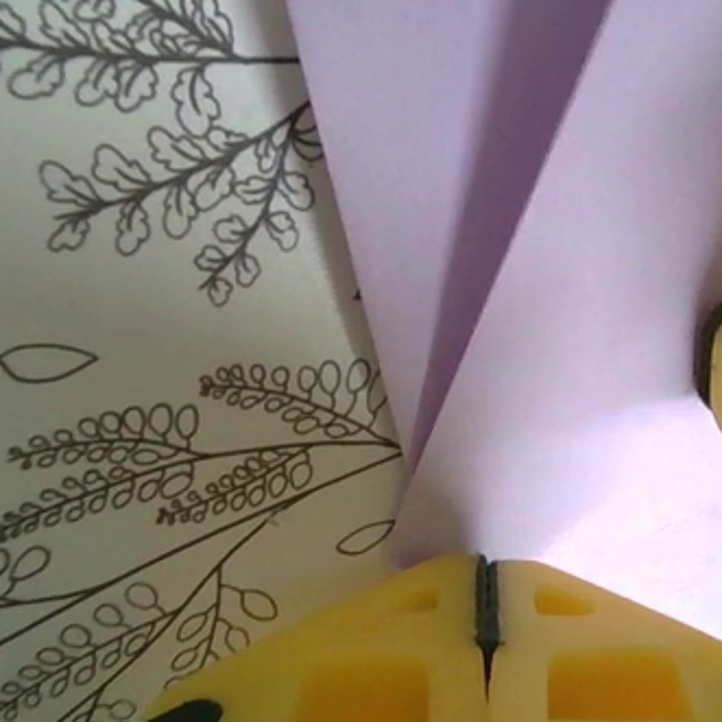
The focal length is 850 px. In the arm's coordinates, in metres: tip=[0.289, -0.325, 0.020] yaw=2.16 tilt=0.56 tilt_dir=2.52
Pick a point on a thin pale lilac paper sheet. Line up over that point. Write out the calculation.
Thin pale lilac paper sheet: at (576, 454)
Where the gripper would land: (465, 582)
Error right in the picture ≈ 0.013 m
Error up in the picture ≈ 0.014 m
Picture right, in the arm's axes = (cos(yaw), sin(yaw)) = (cos(2.16), sin(2.16)) = (-0.556, 0.831)
Picture up, in the arm's axes = (-sin(yaw), cos(yaw)) = (-0.831, -0.556)
Move = error right * picture right + error up * picture up = 0.013 * (-0.556, 0.831) + 0.014 * (-0.831, -0.556) = (-0.019, 0.003) m
New position = tip + move = (0.289, -0.325) + (-0.019, 0.003) = (0.270, -0.322) m
Distance to move = sqrt((-0.019)^2 + 0.003^2) = 0.019 m
Lined up before the move (within 0.02 m)? 0.019 < 0.02, so yes
